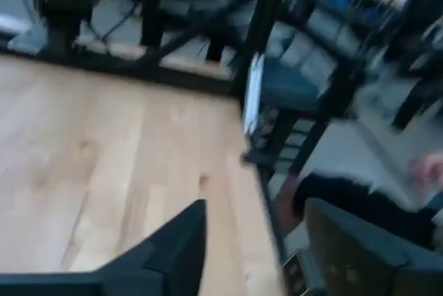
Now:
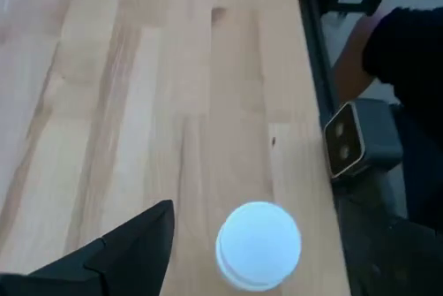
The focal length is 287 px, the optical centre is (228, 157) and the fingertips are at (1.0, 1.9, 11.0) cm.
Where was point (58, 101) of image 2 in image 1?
[87, 238]
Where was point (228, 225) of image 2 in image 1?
out of view
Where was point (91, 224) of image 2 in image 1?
out of view
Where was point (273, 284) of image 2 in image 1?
out of view
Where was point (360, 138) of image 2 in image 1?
[307, 276]
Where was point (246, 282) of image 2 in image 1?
out of view
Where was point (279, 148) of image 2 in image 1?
[252, 282]
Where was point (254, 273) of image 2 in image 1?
out of view
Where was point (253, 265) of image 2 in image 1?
out of view
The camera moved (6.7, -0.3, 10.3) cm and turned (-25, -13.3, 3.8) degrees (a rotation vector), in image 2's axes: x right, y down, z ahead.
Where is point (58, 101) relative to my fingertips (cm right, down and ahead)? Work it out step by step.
Same point in image 1: (87, 238)
Lens distortion: small
Corrected for the turn = (87, 238) rotated by (25, 13.3, -3.8) degrees = (167, 115)
Disparity in x = 167 - 58 = 109 px
Pixels from centre = 167 - 228 = -61 px
Depth = (focal length * move right - pixels from centre * move ahead) / disparity = (287 * 6.7 - (-61) * 10.3) / 109 = (1922.9 - (-628.3)) / 109 = 2551.2 / 109 = 23.4 cm
Right of the camera: about -14.0 cm
Down from the camera: about -4.7 cm
Offset = (right, down, depth) - fingertips = (-14.0, -4.7, 23.4) - (1.0, 1.9, 11.0) = (-15.0, -6.6, 12.4) cm
Between the fingers? no
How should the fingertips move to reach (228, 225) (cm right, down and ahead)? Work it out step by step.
Same point in image 1: out of view, so can't triangulate
Estimated depth: about 12.8 cm
Right of the camera = (x - centre x) * depth / focal length = (228 - 228) * 12.8 / 287 = 0.0 cm
Down from the camera = (y - centre y) * depth / focal length = (225 - 157) * 12.8 / 287 = 3.0 cm
Offset = (right, down, depth) - fingertips = (0.0, 3.0, 12.8) - (1.0, 1.9, 11.0) = (-1.0, 1.1, 1.8) cm
Between the fingers? maybe
